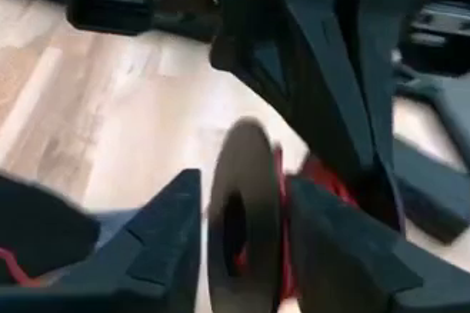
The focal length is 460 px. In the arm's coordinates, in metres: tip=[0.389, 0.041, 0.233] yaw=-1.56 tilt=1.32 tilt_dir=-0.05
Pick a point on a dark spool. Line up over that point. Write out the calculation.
Dark spool: at (245, 239)
Spot straight below the gripper: (210, 271)
Offset right in the picture: about 0.005 m
Offset up in the picture: about 0.002 m
Picture right, in the arm's axes = (cos(yaw), sin(yaw)) = (cos(-1.56), sin(-1.56)) = (0.011, -1.000)
Picture up, in the arm's axes = (-sin(yaw), cos(yaw)) = (1.000, 0.011)
Move = offset right * picture right + offset up * picture up = 0.005 * (0.011, -1.000) + 0.002 * (1.000, 0.011) = (0.002, -0.005) m
New position = tip + move = (0.389, 0.041) + (0.002, -0.005) = (0.391, 0.036) m
Distance to move = sqrt(0.002^2 + (-0.005)^2) = 0.005 m
Lined up before moving (within 0.02 m)? 0.005 < 0.02, so yes
